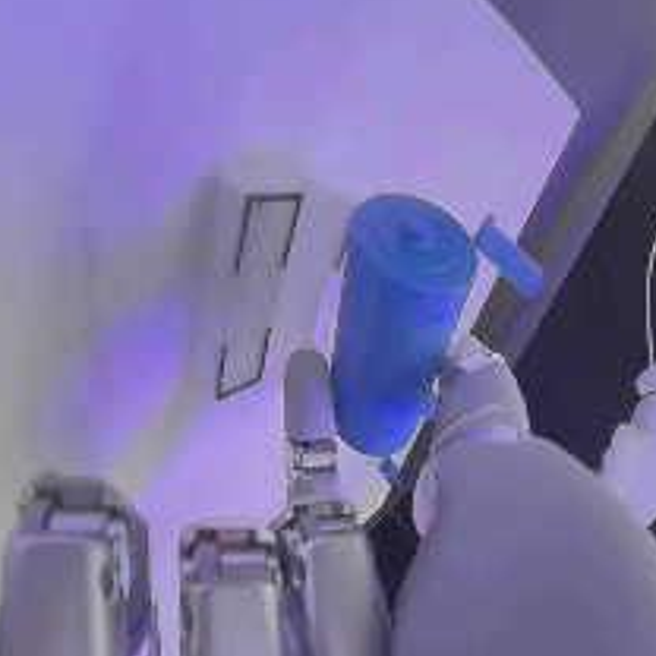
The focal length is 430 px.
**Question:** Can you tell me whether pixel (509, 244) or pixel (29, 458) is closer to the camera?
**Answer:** Pixel (29, 458).

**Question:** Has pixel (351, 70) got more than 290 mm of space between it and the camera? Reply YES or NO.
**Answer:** NO.

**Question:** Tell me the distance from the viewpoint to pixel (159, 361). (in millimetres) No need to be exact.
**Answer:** About 127 mm.

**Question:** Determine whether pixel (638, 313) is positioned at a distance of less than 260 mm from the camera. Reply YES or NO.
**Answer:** NO.

